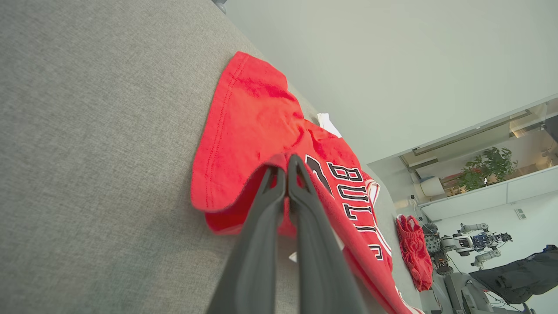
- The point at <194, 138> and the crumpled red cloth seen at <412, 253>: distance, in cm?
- Roughly 58.7cm.
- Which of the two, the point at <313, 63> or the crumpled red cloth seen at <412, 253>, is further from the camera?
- The point at <313, 63>.
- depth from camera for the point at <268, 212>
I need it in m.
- Roughly 0.071m.
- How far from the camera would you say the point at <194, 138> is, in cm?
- Roughly 17.8cm.
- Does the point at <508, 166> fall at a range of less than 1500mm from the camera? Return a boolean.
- False
